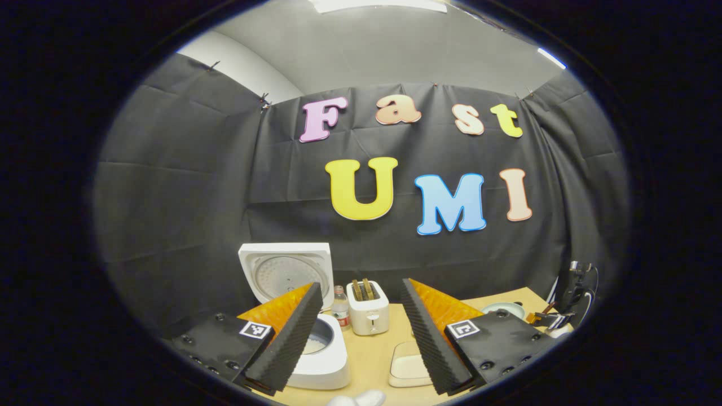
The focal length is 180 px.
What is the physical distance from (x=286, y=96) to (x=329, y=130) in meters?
1.791

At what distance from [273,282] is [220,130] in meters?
0.978

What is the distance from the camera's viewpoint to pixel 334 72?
1.836 metres

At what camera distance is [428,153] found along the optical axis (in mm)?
842

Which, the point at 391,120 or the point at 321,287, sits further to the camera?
the point at 391,120

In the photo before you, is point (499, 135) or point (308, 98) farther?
point (308, 98)

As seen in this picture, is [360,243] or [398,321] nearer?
[398,321]

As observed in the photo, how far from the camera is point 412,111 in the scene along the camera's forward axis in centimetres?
86.7

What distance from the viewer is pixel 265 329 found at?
0.064 metres

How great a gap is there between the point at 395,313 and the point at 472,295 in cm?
48.2

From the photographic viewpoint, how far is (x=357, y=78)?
1.973 meters

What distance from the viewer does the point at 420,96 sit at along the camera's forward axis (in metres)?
0.861

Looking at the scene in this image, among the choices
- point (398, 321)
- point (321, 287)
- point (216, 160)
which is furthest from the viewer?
point (216, 160)

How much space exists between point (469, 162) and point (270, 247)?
96.6 centimetres

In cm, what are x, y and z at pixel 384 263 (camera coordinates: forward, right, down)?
(85.8, 11.1, 33.5)

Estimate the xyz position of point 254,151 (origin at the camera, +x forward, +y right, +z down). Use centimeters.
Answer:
(101.4, -73.1, -41.4)

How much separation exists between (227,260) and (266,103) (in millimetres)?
1321

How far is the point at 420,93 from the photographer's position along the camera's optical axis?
2.834ft

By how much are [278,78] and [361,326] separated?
297.6 centimetres

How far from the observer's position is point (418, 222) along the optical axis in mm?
842

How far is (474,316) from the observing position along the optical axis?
0.073m

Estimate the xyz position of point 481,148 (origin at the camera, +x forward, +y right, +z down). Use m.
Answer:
(0.789, 0.658, -0.354)

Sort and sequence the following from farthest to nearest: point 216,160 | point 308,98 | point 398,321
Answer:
point 308,98, point 216,160, point 398,321
